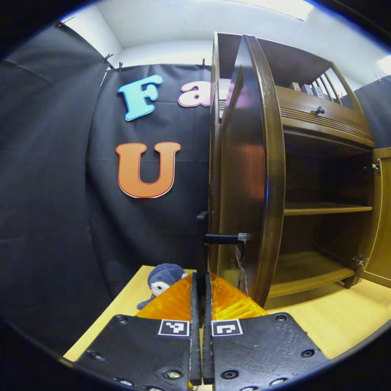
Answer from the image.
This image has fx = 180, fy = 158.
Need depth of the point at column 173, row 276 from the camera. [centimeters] 33.4
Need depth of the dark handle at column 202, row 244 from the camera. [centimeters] 12.8
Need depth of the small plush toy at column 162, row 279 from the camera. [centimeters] 32.4
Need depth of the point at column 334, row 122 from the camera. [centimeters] 32.1
